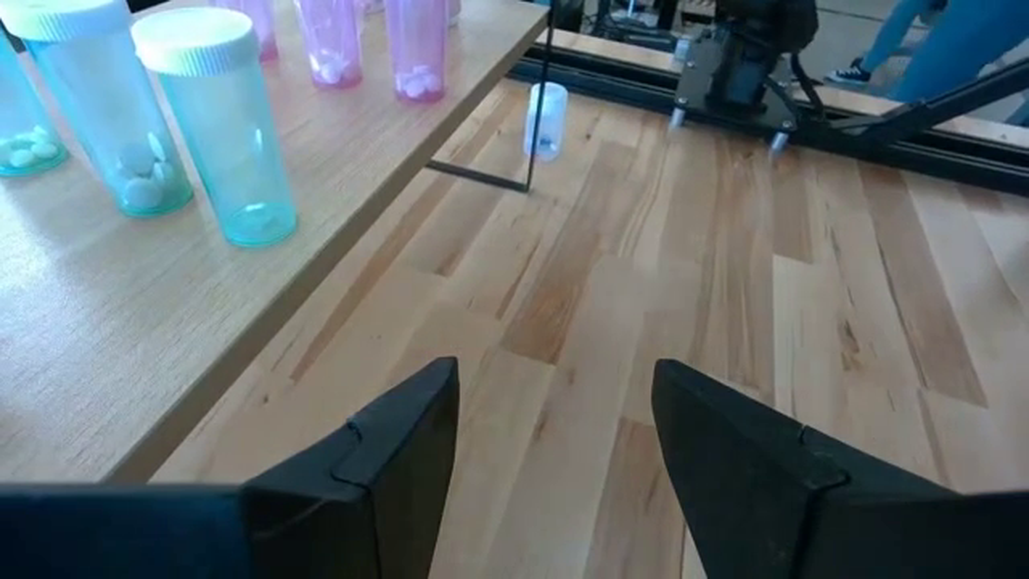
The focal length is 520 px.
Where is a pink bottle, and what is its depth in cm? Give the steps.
Location: (344, 73)
Opposite edges: (305, 46), (360, 38)
Size in the image = √((360 − 305)² + (46 − 38)²) = 56 px
Real size ≈ 2.4 cm
Distance = focal length × real size ÷ size in the image = 520 × 2.4 ÷ 56 = 22.3 cm
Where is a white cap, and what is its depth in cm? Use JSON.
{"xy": [195, 41], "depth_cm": 12.1}
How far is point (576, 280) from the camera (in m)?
0.371
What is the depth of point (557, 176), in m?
0.462
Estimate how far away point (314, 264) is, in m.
0.162
